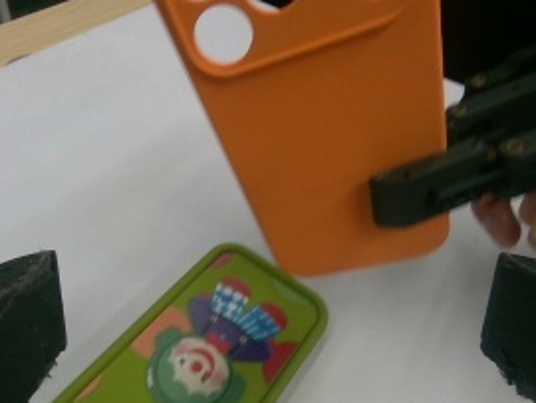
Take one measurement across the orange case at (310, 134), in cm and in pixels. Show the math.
True size ~ 7.4 cm
Endpoints: (219, 137), (443, 130)
Size in the image = sqrt((443 - 219)**2 + (137 - 130)**2) = 224 px
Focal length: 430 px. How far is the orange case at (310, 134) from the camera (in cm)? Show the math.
Depth = focal length * true size / size in the image = 430 * 7.4 / 224 = 14.2 cm
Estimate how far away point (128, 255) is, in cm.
24.9
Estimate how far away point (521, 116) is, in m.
0.168
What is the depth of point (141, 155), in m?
0.301
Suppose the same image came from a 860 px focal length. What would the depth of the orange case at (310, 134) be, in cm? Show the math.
Depth = focal length * true size / size in the image = 860 * 7.4 / 224 = 28.4 cm
